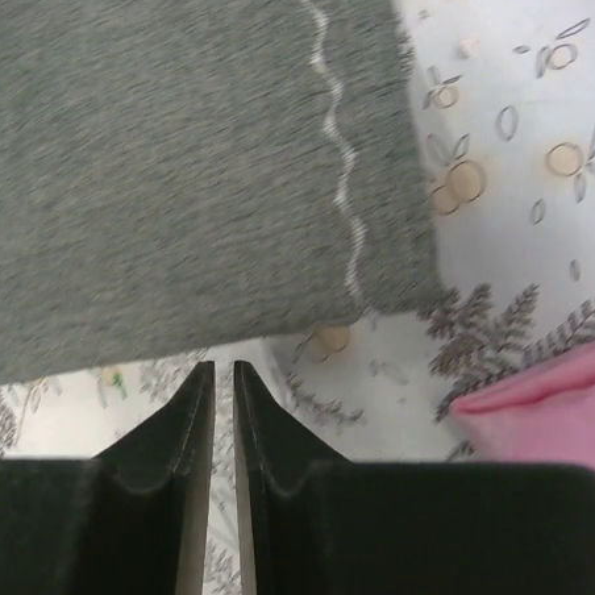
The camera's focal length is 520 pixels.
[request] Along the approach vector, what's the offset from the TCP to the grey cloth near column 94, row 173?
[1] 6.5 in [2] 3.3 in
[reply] 2
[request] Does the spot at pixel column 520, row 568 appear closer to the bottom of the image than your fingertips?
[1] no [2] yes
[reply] 2
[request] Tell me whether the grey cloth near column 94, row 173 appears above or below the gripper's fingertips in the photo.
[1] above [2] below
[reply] 1
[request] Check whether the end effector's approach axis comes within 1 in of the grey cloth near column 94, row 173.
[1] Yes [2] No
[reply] 2
